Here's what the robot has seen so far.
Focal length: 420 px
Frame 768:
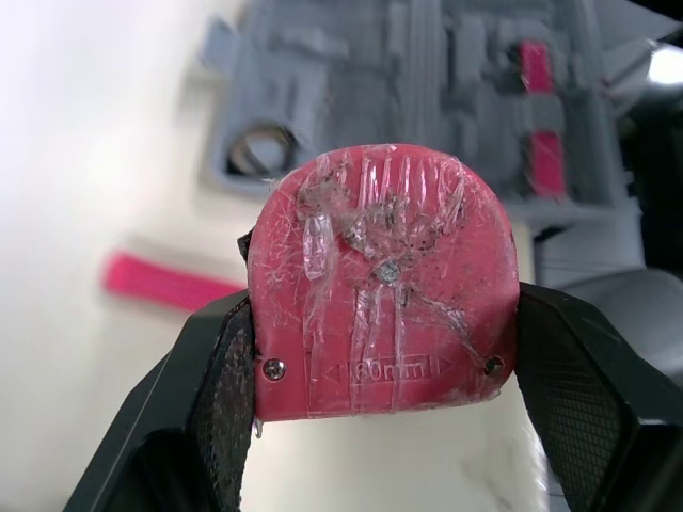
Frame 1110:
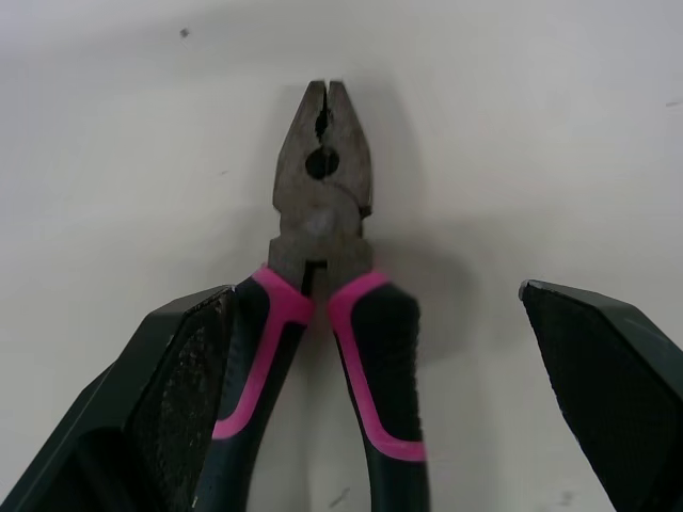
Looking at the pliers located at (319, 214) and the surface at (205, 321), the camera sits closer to the surface at (205, 321).
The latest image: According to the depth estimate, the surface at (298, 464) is 4.2 in from the camera.
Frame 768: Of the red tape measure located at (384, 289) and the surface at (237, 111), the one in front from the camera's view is the red tape measure located at (384, 289).
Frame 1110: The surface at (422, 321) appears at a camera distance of 4.3 in.
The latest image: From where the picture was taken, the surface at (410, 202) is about 4.6 in away.
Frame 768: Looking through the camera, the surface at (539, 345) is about 3.3 in away.
